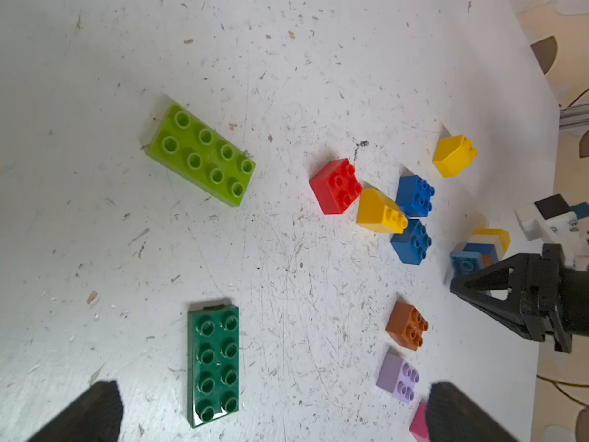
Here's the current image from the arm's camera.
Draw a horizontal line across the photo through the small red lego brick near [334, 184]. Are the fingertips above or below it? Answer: below
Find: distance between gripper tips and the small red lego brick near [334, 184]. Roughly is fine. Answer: about 0.17 meters
